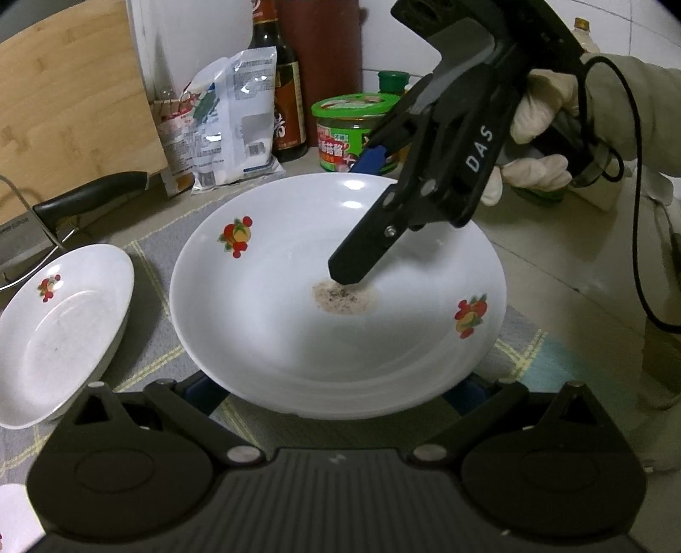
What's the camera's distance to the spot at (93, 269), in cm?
About 22.0 cm
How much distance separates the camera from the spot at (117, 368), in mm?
About 171 mm
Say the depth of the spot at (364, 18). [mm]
About 334 mm
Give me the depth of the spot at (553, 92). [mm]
About 113 mm
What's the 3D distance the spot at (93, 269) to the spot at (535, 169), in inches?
About 13.6 in
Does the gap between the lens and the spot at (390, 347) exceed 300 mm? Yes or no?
No
